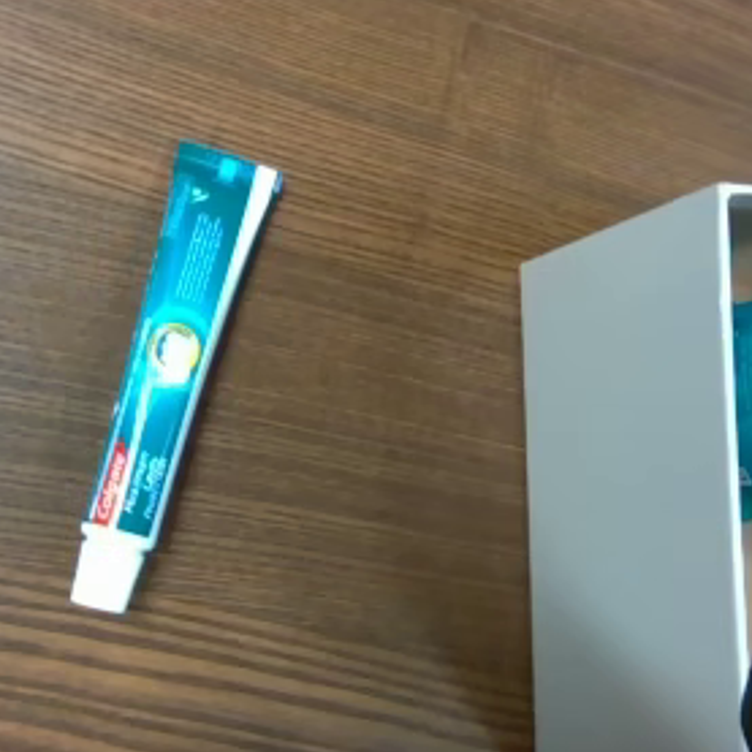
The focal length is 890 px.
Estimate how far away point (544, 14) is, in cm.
32.8
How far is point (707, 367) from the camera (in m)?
0.21
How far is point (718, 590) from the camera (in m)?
0.20
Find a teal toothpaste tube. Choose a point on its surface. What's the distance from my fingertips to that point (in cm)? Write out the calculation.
Where the fingertips would meet: at (319, 670), depth ~ 9.5 cm
Teal toothpaste tube: at (221, 188), depth ~ 27.6 cm
Forward = object depth - fingertip depth = 27.6 - 9.5 = 18.1 cm
Right of the fingertips ~ -3.2 cm
Down from the fingertips ~ -8.7 cm
Distance = sqrt(forward**2 + right**2 + down**2) = sqrt(18.1**2 + (-3.2)**2 + (-8.7)**2) = 20.3 cm
